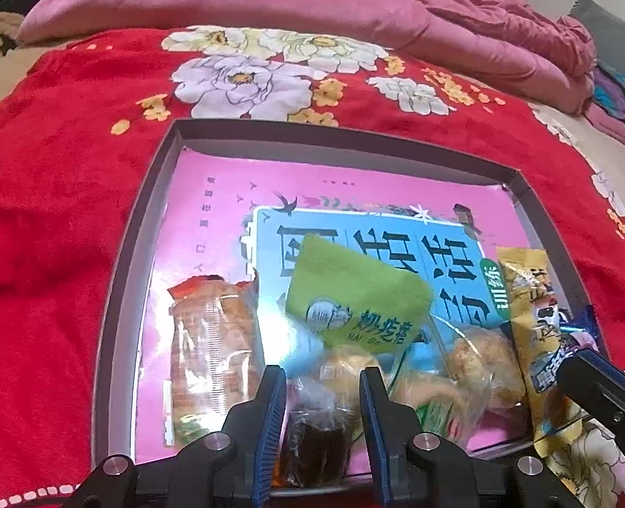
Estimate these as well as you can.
Q1. Where in the image can you see a shallow grey tray? Write n/a for anything that's not in the picture.
A1. (133,262)

Q2. Find a dark brown snack. Give the pixel, then the depth in cm. Write n/a for anything that's not in the picture.
A2. (314,441), 11.3 cm

Q3. Find the pink book and give the pixel. Write n/a for anything that's not in the picture.
A3. (220,185)

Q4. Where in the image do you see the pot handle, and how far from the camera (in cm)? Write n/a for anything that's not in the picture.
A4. n/a

Q5. Depth reading at pixel (444,294)? Answer in cm. Tell me briefly.
A5. About 20.7 cm.

Q6. green packet visible? Answer yes or no.
A6. yes

Q7. Is pixel (460,456) more distant from the camera than 14 cm? Answer yes or no.
A7. no

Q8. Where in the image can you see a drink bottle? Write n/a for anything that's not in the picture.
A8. n/a

